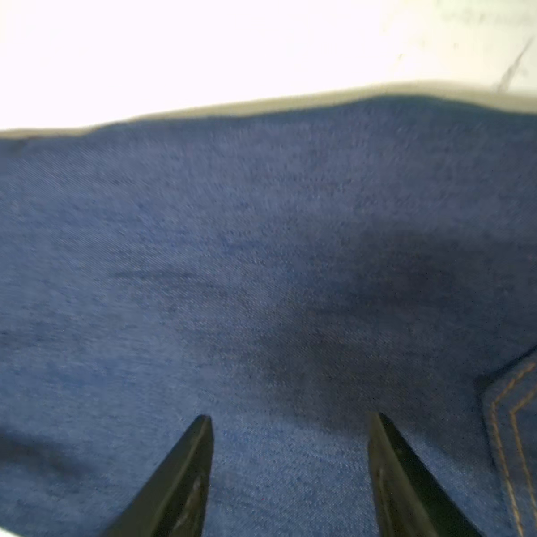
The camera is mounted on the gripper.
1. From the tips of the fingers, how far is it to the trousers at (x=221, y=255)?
approx 7 centimeters
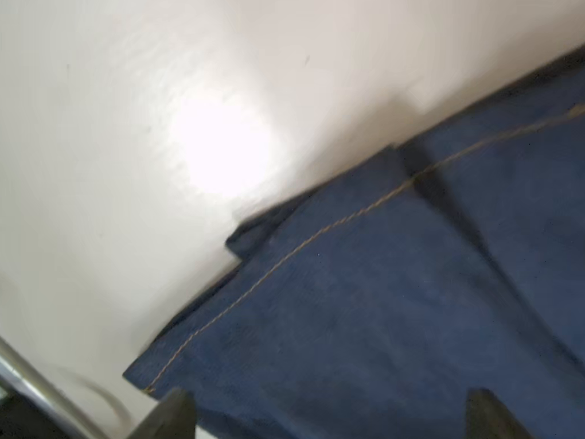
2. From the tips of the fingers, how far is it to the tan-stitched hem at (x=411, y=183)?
approx 8 centimeters
